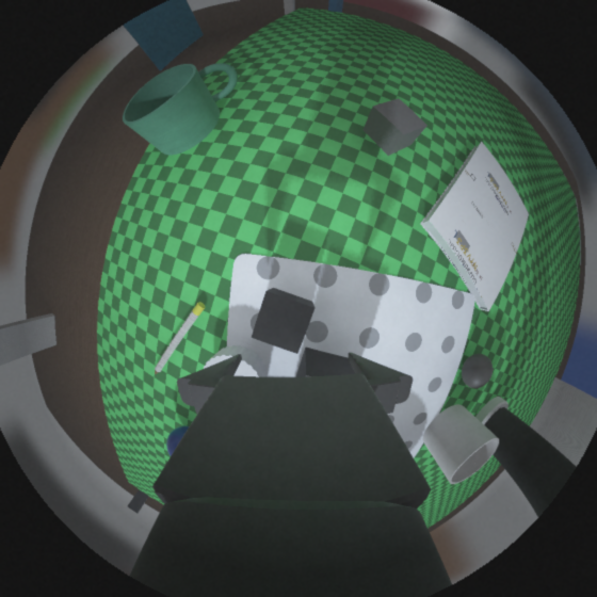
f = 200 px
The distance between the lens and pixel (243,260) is 7.0 inches.
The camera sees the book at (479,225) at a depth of 5.9 inches.
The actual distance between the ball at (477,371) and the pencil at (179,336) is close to 12.8 inches.
